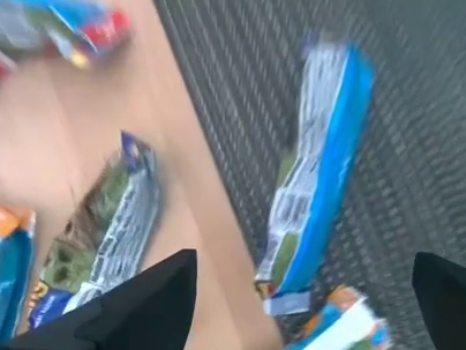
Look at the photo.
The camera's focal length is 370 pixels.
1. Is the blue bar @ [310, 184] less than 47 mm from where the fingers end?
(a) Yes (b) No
b
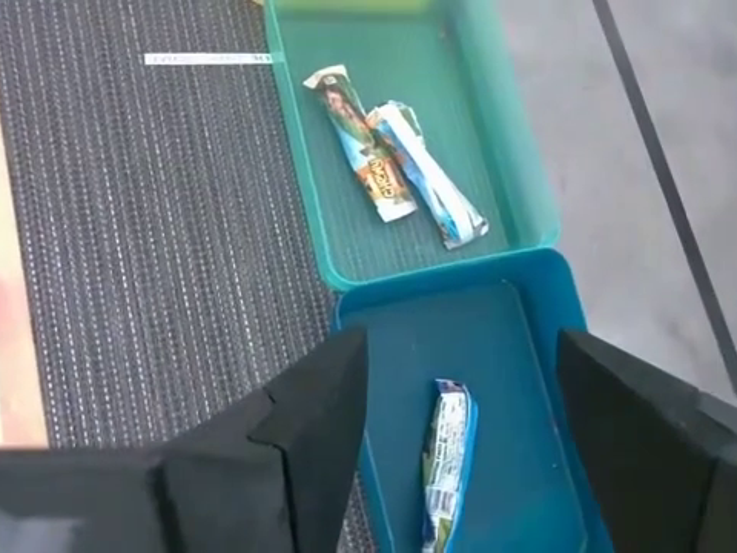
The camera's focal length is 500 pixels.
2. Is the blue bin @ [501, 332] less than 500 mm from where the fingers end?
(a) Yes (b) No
a
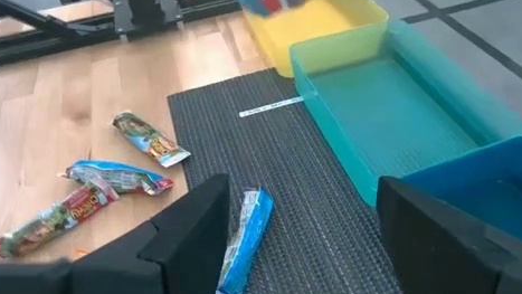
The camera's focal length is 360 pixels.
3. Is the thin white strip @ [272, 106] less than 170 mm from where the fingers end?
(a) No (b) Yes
a
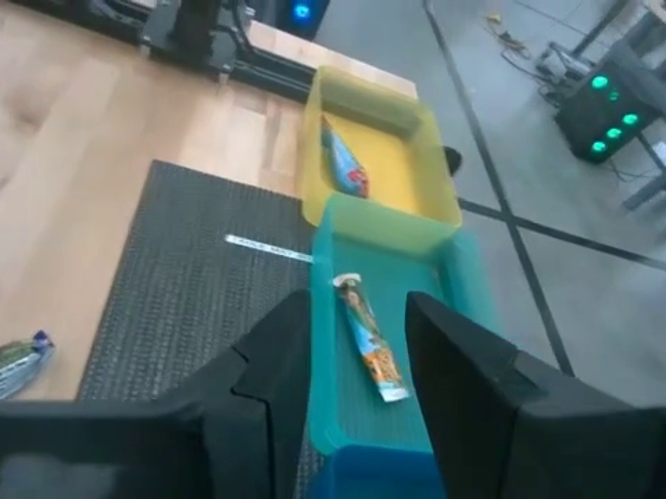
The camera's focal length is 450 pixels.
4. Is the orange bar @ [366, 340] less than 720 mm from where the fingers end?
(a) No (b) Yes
b
